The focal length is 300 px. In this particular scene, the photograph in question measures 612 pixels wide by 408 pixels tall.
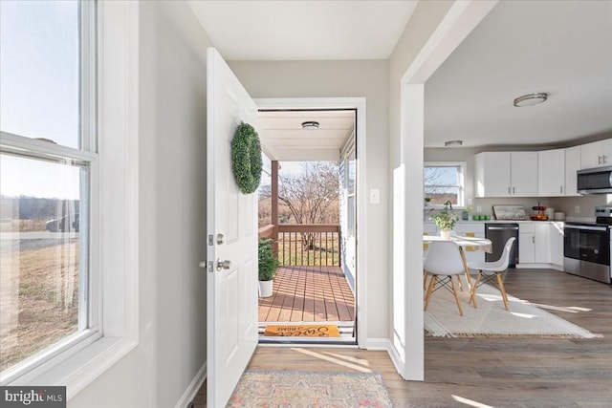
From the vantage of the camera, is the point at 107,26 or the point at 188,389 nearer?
the point at 107,26

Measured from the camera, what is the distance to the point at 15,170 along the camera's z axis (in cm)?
90

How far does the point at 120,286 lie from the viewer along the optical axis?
127cm

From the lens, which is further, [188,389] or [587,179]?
[587,179]

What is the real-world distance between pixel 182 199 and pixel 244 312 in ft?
3.22

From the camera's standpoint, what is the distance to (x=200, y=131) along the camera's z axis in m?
2.06

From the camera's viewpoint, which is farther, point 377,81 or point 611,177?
point 611,177

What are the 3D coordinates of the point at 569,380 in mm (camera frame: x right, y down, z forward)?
(1866, 1253, 2160)

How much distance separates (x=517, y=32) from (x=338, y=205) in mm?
5865

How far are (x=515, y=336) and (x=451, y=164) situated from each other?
14.0 ft

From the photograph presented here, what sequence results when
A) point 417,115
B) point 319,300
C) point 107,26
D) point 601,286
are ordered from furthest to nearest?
1. point 601,286
2. point 319,300
3. point 417,115
4. point 107,26

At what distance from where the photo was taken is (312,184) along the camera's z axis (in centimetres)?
830

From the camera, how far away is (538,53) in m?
2.49

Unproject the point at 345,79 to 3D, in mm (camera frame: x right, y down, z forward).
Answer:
(342, -1071, 2627)

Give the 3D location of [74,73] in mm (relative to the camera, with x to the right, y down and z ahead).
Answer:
(-872, -493, 1146)

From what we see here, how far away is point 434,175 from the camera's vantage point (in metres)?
6.47

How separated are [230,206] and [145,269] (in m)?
0.67

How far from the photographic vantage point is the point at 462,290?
3955mm

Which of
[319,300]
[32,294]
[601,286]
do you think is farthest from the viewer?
[601,286]

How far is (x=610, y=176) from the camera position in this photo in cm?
487

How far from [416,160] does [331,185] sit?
6.11 metres

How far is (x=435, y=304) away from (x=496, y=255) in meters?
3.04

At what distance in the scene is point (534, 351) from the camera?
2604 millimetres
